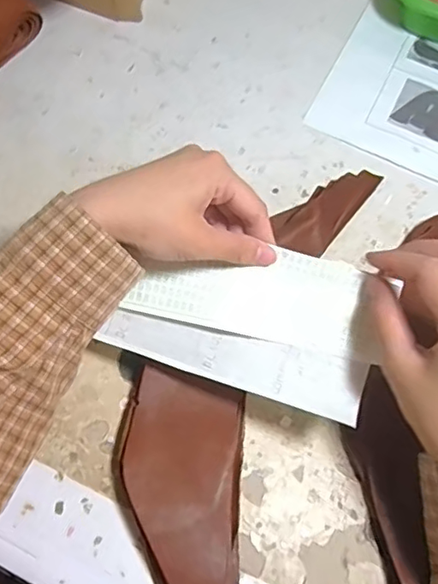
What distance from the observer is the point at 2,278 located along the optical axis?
11.09 inches

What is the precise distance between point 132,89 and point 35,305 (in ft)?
0.85

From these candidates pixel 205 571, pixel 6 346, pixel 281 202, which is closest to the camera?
pixel 6 346

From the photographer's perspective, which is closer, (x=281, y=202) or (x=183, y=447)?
(x=183, y=447)

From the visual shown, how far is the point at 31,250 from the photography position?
0.928ft

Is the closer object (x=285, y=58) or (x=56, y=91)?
(x=56, y=91)

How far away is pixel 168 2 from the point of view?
0.52m

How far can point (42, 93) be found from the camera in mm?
454

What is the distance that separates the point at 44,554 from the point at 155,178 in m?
0.23

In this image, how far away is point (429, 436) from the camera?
303mm

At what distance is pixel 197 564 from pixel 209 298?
0.15 meters

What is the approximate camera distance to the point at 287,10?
0.53m

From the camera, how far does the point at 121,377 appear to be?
1.216ft

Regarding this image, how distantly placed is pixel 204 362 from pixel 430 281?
0.13 metres

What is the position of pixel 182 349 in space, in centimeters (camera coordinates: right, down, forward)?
(-2.4, 3.6, 35.0)

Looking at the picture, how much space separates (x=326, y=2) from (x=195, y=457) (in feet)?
1.45

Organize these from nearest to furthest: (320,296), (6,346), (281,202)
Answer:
(6,346) < (320,296) < (281,202)

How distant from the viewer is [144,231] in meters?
0.30

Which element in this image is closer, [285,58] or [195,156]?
[195,156]

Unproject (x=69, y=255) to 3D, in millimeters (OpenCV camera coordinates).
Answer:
(-79, -19, 286)

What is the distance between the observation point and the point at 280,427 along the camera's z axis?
0.38 m

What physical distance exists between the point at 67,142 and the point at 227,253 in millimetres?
196

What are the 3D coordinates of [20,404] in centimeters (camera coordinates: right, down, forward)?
(-11.1, 6.3, 30.3)
